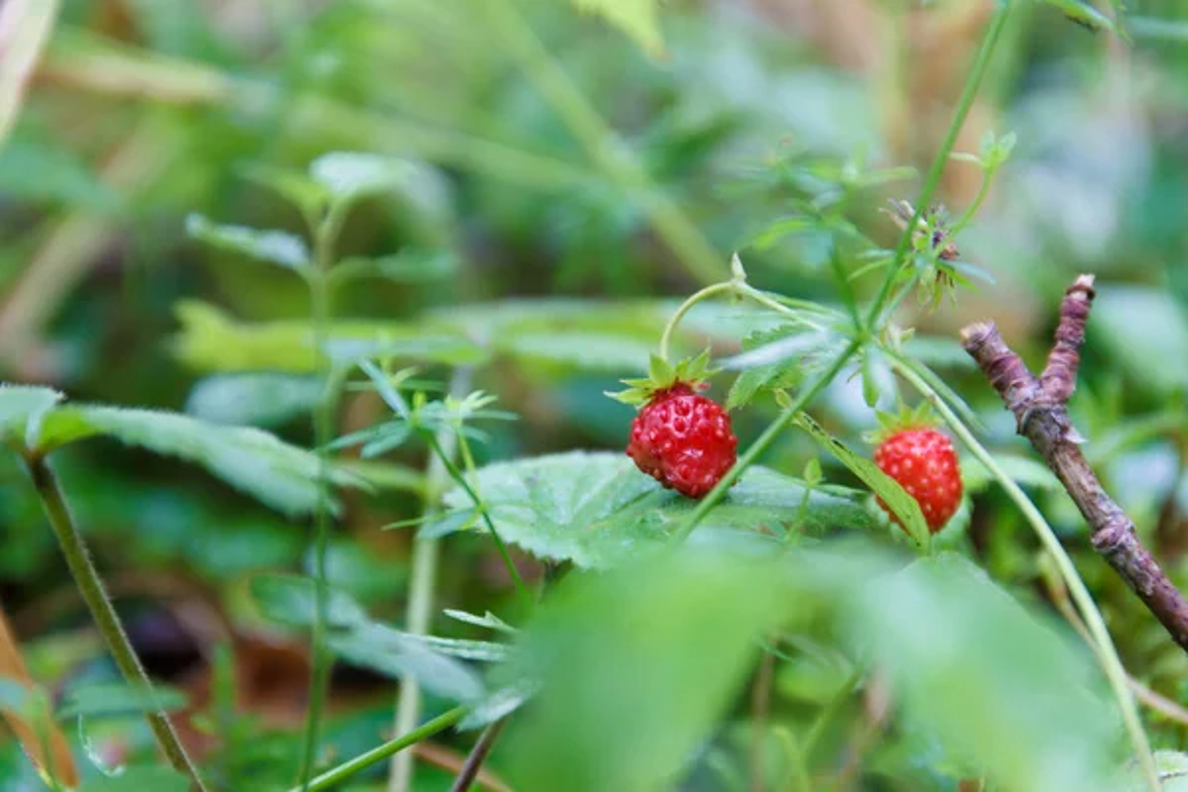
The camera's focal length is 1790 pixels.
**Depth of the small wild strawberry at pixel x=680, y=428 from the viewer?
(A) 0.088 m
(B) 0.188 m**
B

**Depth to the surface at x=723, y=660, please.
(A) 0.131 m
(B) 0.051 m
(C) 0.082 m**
A

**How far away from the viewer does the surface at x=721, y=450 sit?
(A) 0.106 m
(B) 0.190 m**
B

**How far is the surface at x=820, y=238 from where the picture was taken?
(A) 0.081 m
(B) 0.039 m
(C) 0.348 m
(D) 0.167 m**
D

